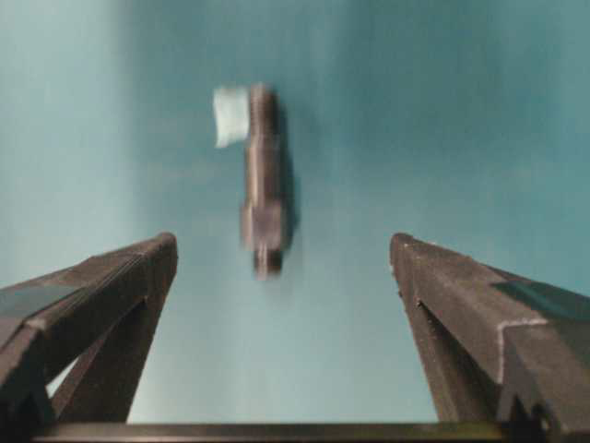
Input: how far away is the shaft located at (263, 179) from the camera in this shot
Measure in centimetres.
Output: The camera is 21.5 cm from the shaft located at (263, 179).
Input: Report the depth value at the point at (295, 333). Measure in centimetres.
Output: Estimated at 23.6 cm.
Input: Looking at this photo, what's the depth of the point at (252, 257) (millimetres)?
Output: Close to 229 mm.
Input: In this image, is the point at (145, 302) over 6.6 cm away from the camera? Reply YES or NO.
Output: YES
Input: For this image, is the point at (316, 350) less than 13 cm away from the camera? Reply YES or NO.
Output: NO
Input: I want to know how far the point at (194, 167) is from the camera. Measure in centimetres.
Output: Looks like 22.1 cm.
